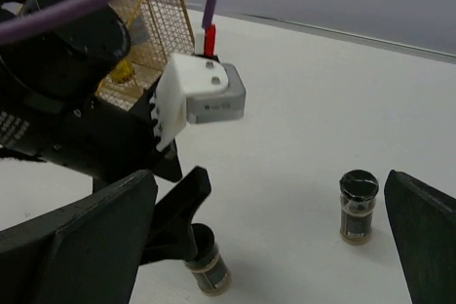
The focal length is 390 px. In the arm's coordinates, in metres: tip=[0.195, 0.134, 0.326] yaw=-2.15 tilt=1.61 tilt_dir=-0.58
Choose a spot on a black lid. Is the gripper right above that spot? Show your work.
Black lid: at (359, 184)
Where the gripper would land: below the picture
Gap right in the picture ≈ 0.070 m
Gap up in the picture ≈ 0.147 m
Picture right, in the arm's axes = (cos(yaw), sin(yaw)) = (cos(-2.15), sin(-2.15)) = (-0.547, -0.837)
Picture up, in the arm's axes = (-sin(yaw), cos(yaw)) = (0.837, -0.547)
Move = gap right * picture right + gap up * picture up = 0.070 * (-0.547, -0.837) + 0.147 * (0.837, -0.547) = (0.085, -0.139) m
Goal = tip + move = (0.195, 0.134) + (0.085, -0.139) = (0.280, -0.005) m
Distance to move = sqrt(0.085^2 + (-0.139)^2) = 0.163 m
Lined up (within 0.02 m)? 0.163 >= 0.02, so no
